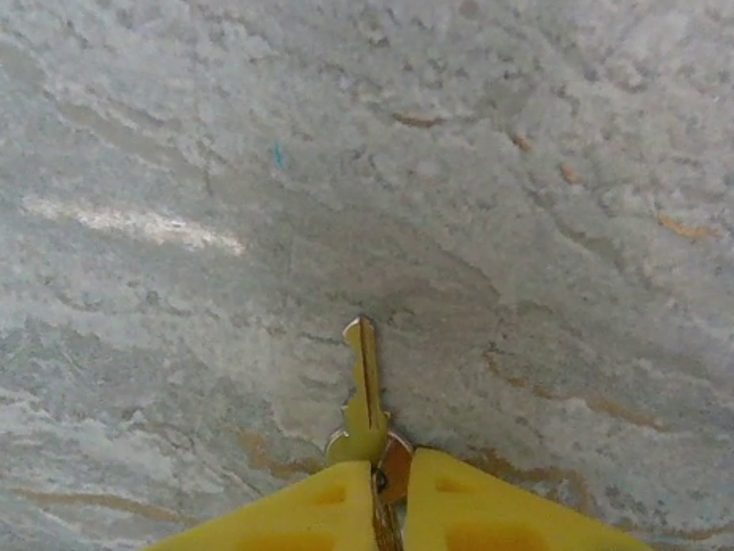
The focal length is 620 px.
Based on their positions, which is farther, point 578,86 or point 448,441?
point 448,441

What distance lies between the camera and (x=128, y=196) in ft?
0.263

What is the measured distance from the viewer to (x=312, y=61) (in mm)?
71

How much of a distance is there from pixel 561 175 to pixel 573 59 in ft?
0.044

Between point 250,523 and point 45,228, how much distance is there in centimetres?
4.7

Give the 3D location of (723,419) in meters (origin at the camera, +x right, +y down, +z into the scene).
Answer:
(0.050, 0.020, 0.085)

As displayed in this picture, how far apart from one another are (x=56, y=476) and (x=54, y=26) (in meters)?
0.070

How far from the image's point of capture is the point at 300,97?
0.239ft

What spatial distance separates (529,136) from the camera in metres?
0.072

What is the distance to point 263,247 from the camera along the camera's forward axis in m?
0.081

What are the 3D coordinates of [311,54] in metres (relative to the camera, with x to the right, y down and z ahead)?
(-0.006, -0.025, 0.071)

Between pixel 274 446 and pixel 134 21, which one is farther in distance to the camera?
pixel 274 446

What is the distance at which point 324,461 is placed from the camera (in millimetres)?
95

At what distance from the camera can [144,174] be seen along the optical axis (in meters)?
0.079

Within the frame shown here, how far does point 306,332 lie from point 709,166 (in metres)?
0.055

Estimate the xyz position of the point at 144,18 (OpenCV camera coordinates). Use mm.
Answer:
(-26, -30, 71)

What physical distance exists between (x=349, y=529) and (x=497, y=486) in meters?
0.021

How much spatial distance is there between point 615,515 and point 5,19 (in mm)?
106

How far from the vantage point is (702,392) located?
0.275ft

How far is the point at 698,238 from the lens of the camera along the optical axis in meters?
0.075
